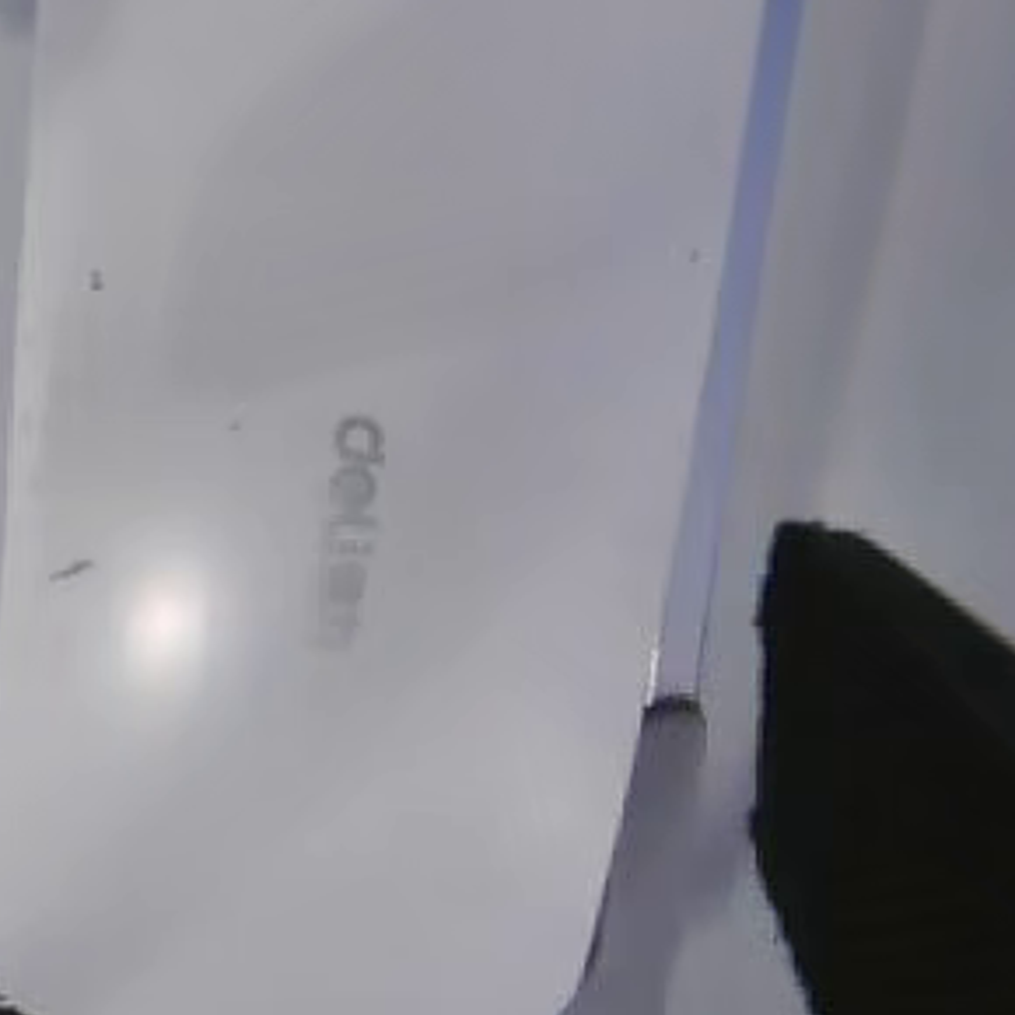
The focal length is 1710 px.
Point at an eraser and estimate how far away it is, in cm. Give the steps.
Position in the image: (358, 383)
Edge pixels: (18, 371), (690, 438)
Size in pixels = √((690 - 18)² + (438 - 371)²) = 675 px
True size ≈ 6.2 cm
Depth = focal length · true size / size in pixels = 1710 · 6.2 / 675 = 15.7 cm
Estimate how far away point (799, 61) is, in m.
0.188
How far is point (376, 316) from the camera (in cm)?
15.5
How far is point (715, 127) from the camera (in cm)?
15.3
